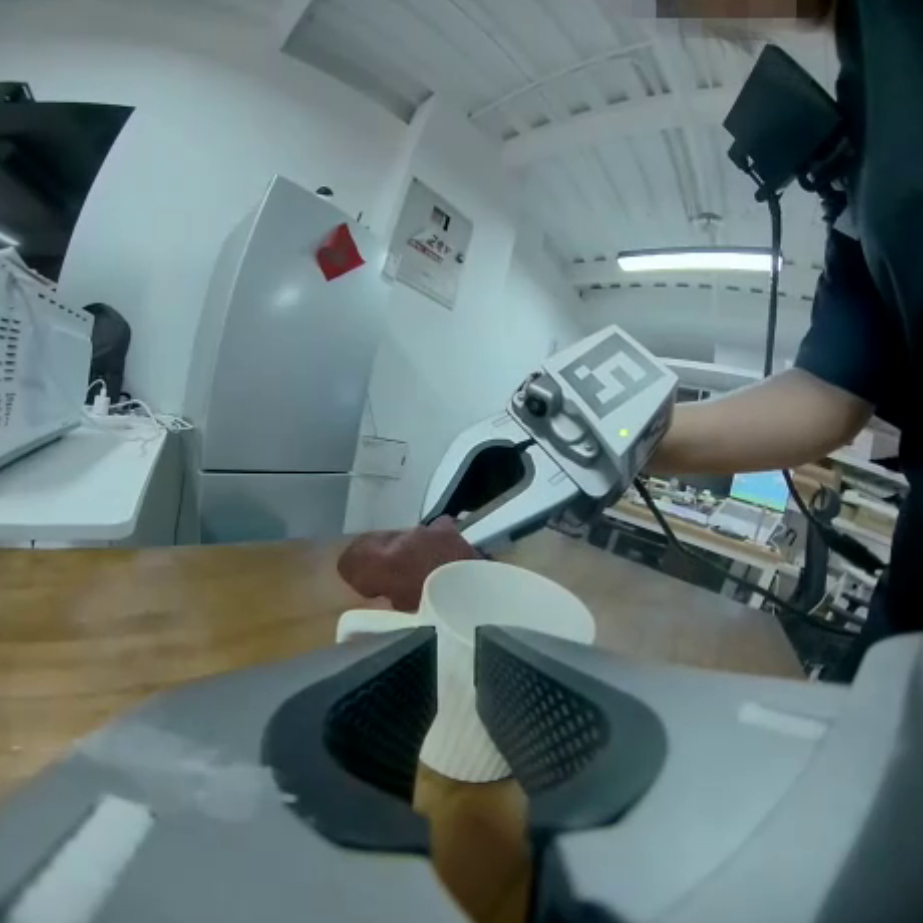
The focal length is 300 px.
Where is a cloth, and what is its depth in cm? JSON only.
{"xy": [396, 556], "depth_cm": 16.7}
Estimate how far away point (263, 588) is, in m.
0.25
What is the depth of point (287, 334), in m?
0.72
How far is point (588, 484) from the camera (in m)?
0.19
